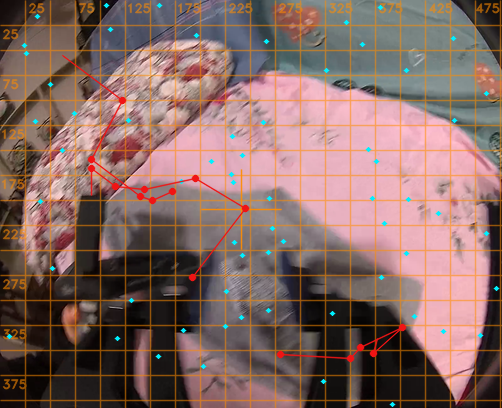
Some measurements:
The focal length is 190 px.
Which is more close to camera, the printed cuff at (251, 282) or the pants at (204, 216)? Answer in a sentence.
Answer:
The printed cuff is the nearer one.
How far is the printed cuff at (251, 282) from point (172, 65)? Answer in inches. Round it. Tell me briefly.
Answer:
roughly 23 inches
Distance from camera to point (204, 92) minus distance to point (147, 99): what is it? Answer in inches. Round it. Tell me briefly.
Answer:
Roughly 3 inches farther from the camera.
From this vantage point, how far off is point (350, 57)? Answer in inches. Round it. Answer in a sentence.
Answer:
It's about 14 inches away.
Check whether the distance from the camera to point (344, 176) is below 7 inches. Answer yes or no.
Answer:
No
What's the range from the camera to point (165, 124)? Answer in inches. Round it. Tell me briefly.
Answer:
About 16 inches from the camera.
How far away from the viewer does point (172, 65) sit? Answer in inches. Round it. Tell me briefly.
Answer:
Estimated at 16 inches.
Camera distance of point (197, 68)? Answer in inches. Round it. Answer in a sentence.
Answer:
That's 17 inches.
